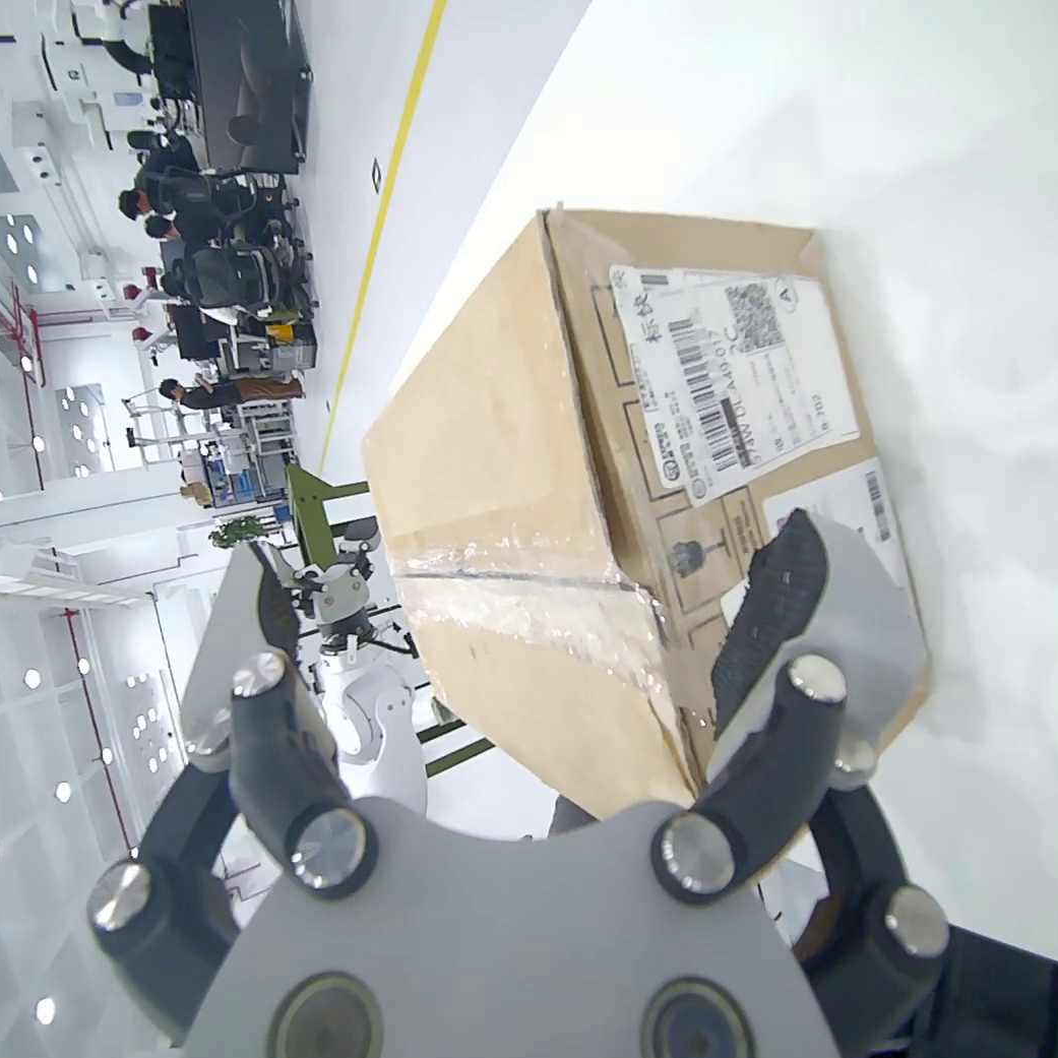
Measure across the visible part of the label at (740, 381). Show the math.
Actual size ≈ 7.6 cm
Edge pixels: (713, 273), (764, 473)
Size in the image = sqrt((764 - 713)^2 + (473 - 273)^2) = 206 px
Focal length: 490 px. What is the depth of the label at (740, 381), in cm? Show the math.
Distance = focal length * actual size / size in the image = 490 * 7.6 / 206 = 18.1 cm
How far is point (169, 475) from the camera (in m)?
5.135
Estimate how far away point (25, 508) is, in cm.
459.8
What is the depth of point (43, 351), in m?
5.338
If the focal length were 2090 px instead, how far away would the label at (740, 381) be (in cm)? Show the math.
Distance = focal length * actual size / size in the image = 2090 * 7.6 / 206 = 77.1 cm
